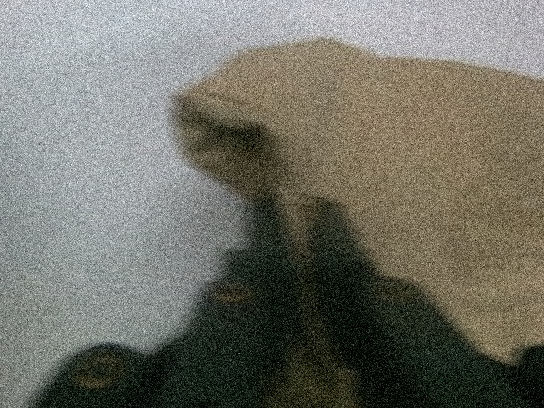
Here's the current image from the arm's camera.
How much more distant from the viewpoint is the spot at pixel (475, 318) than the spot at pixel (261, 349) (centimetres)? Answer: 13.3 centimetres
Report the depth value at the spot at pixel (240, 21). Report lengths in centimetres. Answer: 22.1 centimetres
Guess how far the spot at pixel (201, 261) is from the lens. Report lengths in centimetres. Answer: 19.4 centimetres
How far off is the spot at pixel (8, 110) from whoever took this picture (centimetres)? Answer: 18.0 centimetres
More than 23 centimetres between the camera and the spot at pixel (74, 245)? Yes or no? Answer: No
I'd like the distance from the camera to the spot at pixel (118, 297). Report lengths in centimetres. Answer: 18.1 centimetres
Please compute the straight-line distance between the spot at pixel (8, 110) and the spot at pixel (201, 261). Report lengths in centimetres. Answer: 11.5 centimetres
